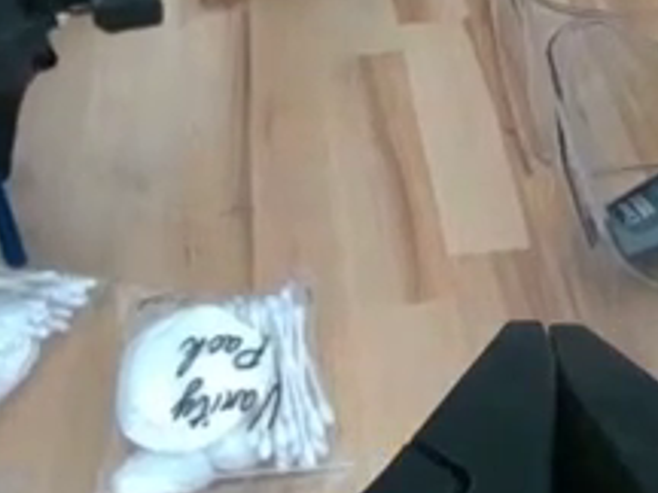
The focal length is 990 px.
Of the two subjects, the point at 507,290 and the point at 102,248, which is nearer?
the point at 507,290

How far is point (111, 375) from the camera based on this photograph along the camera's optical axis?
1.451 feet

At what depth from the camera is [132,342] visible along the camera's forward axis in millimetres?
424

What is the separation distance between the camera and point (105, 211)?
519mm

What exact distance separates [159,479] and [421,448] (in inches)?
13.04

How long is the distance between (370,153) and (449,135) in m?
0.045

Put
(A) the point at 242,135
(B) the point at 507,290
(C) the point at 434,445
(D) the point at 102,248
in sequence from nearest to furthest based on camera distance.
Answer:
(C) the point at 434,445, (B) the point at 507,290, (D) the point at 102,248, (A) the point at 242,135

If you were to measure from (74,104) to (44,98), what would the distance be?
0.81 inches

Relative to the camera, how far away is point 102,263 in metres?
0.493

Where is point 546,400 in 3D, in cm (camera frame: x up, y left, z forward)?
(-1.3, -1.9, 8.3)

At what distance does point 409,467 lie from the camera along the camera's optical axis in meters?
0.072

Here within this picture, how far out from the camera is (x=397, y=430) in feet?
1.346

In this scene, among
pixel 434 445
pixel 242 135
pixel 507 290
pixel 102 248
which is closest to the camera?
pixel 434 445

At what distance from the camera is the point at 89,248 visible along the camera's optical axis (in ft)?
1.641

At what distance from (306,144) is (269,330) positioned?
5.91 inches

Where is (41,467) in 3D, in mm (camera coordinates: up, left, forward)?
(-87, 111, 413)

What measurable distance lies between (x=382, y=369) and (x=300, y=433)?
0.178ft

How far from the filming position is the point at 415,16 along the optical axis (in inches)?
24.58

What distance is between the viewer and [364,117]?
1.829 ft

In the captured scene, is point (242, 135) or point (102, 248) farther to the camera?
point (242, 135)

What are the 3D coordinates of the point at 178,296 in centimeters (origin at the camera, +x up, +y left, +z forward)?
(-2.2, 6.4, 44.9)

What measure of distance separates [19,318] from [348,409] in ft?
0.482

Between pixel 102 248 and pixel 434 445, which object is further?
pixel 102 248
